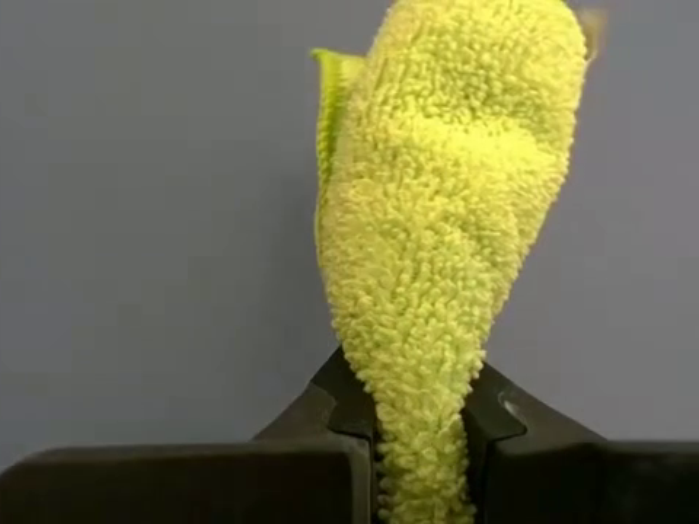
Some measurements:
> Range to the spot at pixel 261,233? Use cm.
14.5 cm.
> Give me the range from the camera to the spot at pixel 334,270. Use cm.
8.4 cm.
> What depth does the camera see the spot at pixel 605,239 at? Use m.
0.188 m.
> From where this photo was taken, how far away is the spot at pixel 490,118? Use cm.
8.6 cm.
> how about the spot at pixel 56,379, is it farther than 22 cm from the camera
No.
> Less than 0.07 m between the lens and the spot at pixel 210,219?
No.
